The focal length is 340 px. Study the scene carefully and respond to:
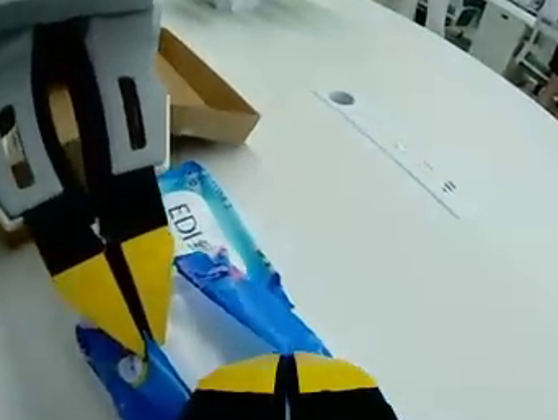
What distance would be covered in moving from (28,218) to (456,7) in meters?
3.425

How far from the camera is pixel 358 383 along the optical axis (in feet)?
0.275

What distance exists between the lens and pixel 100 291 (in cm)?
10.2

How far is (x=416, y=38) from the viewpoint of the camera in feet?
2.575

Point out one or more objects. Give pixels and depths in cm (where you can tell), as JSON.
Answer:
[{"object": "brown cardboard shoe box", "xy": [201, 95], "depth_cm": 43.3}, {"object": "tabletop", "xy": [498, 291], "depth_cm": 30.8}, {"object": "grey cable strip", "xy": [392, 149]}]

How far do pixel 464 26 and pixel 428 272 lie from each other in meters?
3.256

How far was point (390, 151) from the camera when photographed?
433 mm

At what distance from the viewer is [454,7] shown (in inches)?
96.05

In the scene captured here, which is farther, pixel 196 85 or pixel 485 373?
pixel 196 85

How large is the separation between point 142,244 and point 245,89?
0.422 m

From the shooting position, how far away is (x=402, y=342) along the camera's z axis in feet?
0.872

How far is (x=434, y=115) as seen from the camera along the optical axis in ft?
1.700

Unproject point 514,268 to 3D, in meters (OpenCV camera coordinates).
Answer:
(0.275, 0.070, 0.329)

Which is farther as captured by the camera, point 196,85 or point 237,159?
point 196,85

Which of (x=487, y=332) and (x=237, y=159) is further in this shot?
(x=237, y=159)

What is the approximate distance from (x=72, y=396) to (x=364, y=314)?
0.823 feet

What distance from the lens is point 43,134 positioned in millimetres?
90

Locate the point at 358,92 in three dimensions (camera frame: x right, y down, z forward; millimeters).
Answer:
(128, -191, 525)
